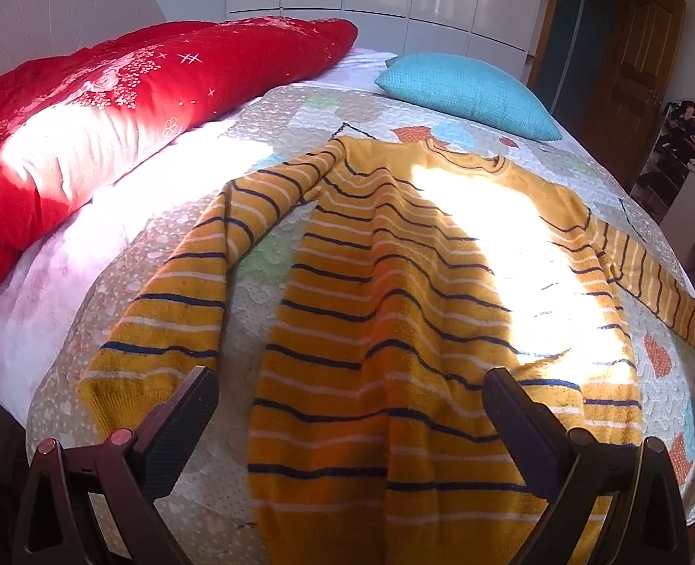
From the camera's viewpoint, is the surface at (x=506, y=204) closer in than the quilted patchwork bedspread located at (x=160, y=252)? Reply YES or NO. NO
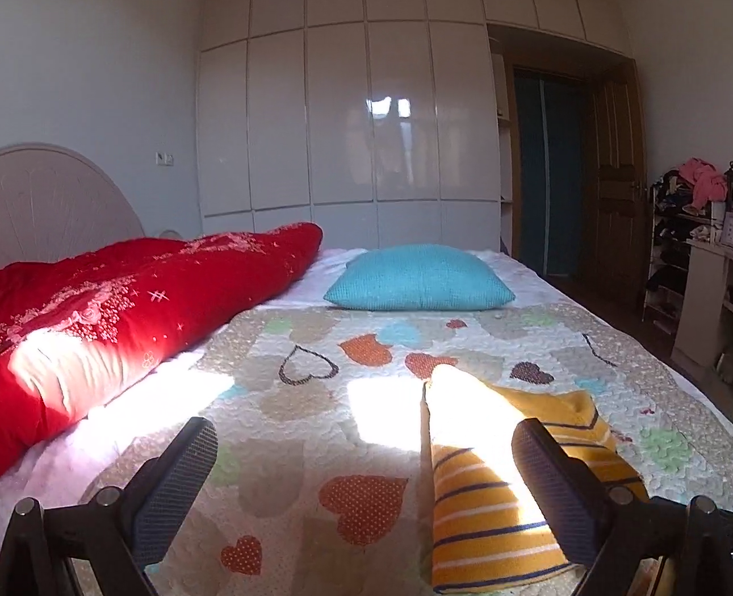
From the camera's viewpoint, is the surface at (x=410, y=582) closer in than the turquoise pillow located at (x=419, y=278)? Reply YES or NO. YES
